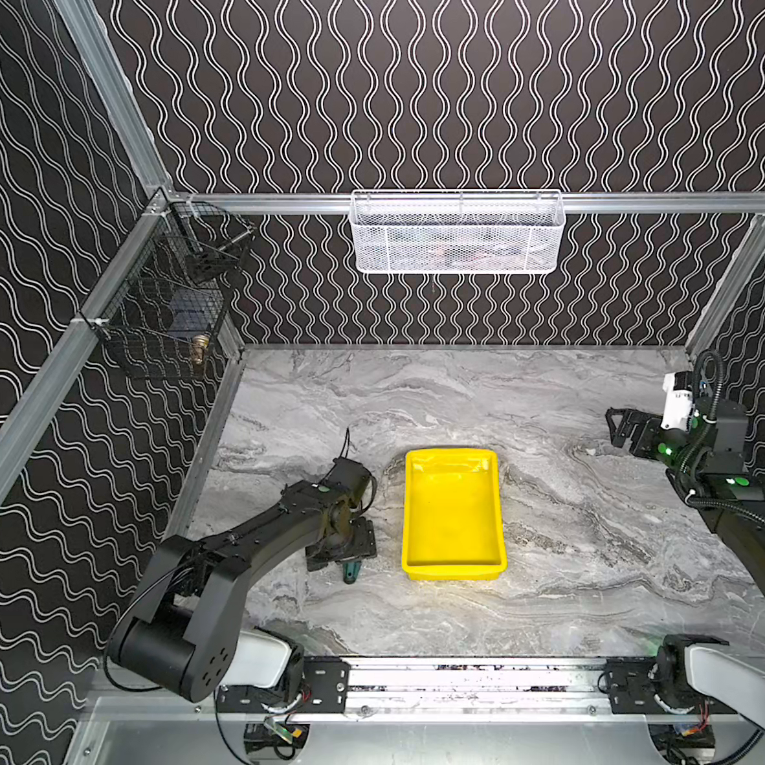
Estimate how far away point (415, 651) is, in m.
0.798
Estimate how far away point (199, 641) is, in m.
0.427
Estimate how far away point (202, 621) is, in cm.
43.3
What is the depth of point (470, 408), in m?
1.107
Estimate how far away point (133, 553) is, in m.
0.872
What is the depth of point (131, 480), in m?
0.862
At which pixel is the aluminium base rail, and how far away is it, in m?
(382, 690), 0.771 m
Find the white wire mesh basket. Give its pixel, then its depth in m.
(456, 232), 0.616 m
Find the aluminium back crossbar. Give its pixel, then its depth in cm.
(180, 204), 92.8 cm
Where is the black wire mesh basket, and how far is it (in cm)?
(171, 305), 92.5 cm
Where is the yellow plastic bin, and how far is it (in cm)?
(454, 521), 92.7 cm
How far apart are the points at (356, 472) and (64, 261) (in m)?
0.528
